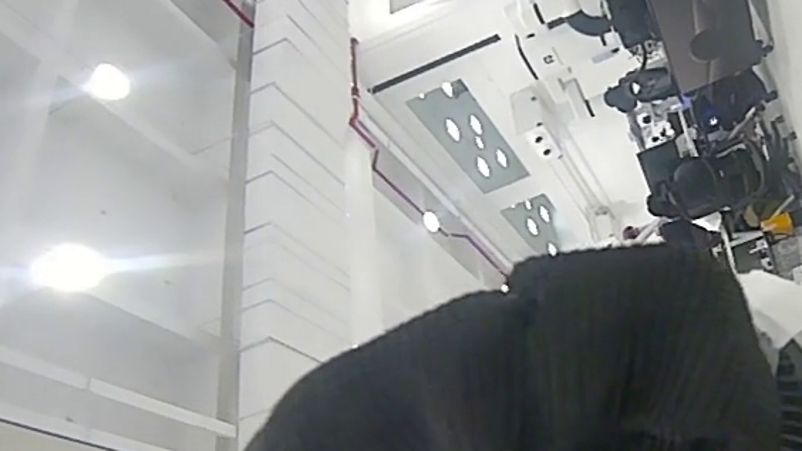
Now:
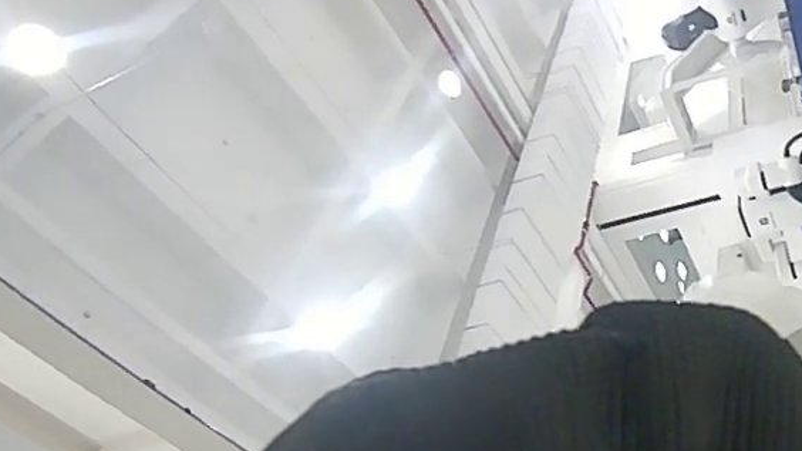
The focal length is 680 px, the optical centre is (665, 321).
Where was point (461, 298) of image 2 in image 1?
[229, 200]
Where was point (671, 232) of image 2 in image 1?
[455, 84]
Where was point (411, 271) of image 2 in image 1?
[158, 180]
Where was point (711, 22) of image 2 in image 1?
out of view
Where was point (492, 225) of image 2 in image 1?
[247, 110]
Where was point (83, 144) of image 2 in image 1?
out of view
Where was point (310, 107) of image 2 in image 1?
out of view
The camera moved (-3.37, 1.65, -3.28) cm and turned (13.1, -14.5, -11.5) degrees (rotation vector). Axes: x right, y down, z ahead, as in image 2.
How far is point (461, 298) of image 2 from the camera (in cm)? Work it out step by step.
In image 1: (229, 200)
Lens distortion: too large to triangulate
Depth ≈ 458.3 cm
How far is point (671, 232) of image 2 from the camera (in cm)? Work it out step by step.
In image 1: (455, 84)
Lens distortion: small
With the camera's turn undone = (455, 84) rotated by (-13.1, 14.5, 11.5) degrees = (671, 236)
Shift in y = 236 − 232 = 4 px, too small to triangulate
Depth ≈ 570.1 cm
